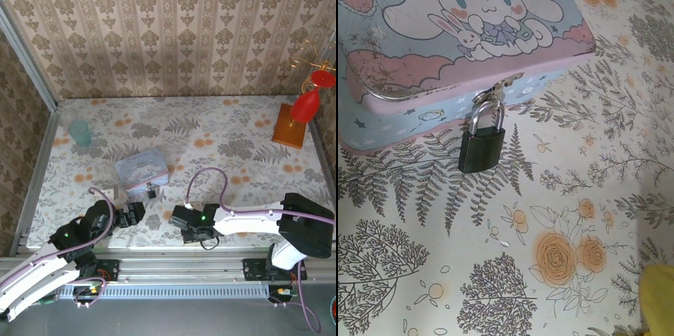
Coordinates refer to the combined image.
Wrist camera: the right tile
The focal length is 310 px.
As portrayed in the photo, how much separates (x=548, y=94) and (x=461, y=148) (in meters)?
0.126

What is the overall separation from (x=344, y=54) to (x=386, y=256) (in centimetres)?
11.1

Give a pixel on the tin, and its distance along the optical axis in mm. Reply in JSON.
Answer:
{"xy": [418, 49], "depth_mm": 139}

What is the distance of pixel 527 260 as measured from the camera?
0.227m

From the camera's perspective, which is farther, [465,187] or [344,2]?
[465,187]

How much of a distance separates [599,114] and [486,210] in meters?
0.179

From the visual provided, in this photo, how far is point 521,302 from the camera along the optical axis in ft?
0.701

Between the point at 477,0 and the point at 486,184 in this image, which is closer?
the point at 477,0

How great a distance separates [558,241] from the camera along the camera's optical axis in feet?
0.813

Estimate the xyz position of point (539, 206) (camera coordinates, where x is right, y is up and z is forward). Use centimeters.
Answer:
(2.5, -3.0, 24.8)

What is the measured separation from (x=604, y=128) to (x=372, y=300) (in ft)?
0.870

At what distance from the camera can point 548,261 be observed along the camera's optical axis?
237mm

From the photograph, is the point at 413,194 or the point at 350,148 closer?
the point at 350,148

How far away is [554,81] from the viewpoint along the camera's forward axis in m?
0.309

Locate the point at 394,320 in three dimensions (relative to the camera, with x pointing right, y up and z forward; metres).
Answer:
(-0.061, -0.084, 0.166)

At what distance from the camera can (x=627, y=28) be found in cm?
43.0

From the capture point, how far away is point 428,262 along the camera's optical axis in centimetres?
18.6

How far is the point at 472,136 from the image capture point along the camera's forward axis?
0.657ft

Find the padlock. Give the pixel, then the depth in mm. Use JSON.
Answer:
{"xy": [482, 147], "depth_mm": 206}
